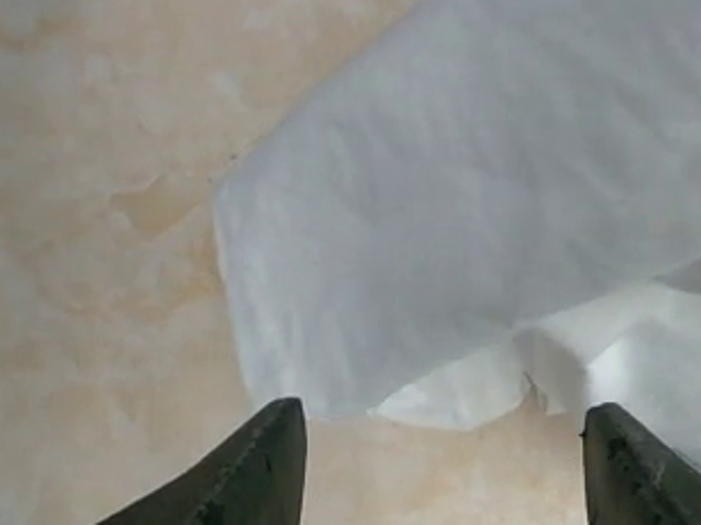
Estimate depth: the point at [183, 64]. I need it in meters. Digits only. 0.500
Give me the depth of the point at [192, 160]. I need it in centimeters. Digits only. 48.9
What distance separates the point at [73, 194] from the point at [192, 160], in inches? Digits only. 2.5
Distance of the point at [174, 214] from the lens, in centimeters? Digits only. 48.1
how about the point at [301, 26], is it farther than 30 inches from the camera No
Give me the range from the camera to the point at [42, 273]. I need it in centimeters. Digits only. 46.6
